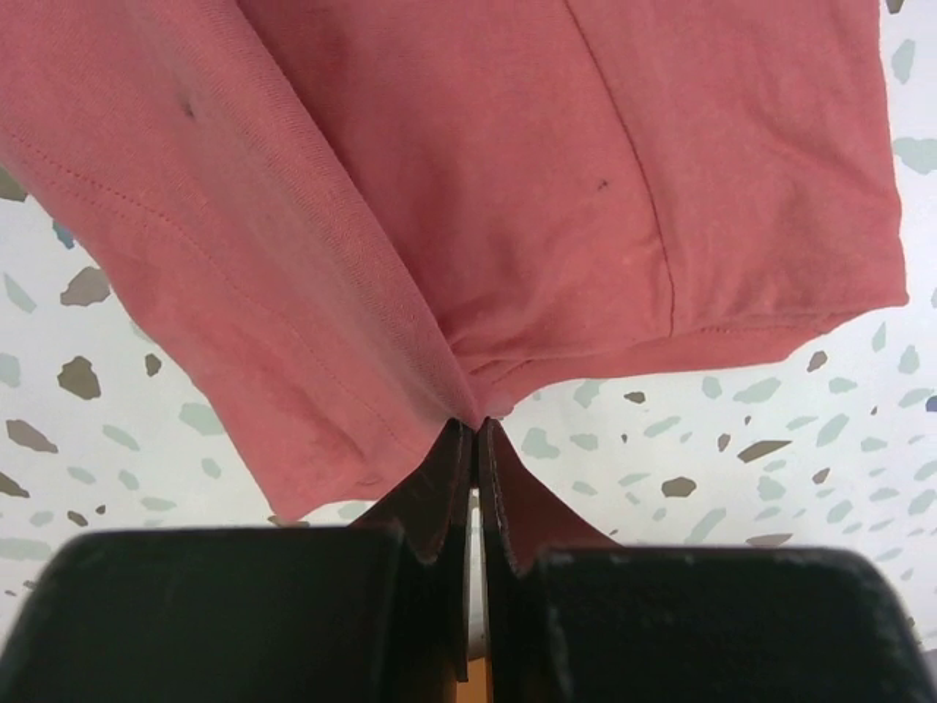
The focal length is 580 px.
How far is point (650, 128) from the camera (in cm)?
19.5
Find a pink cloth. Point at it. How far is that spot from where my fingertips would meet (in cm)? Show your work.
Where the fingertips would meet: at (474, 430), depth ≈ 14.9 cm
Pink cloth: at (668, 142), depth ≈ 19.9 cm
Ahead = object depth - fingertip depth = 19.9 - 14.9 = 5.0 cm
Right of the fingertips ≈ 6.7 cm
Down from the fingertips ≈ -9.4 cm
Straight-line distance = √(ahead² + right² + down²) = √(5.0² + 6.7² + (-9.4)²) = 12.6 cm
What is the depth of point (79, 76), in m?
0.165
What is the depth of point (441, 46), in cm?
17.4
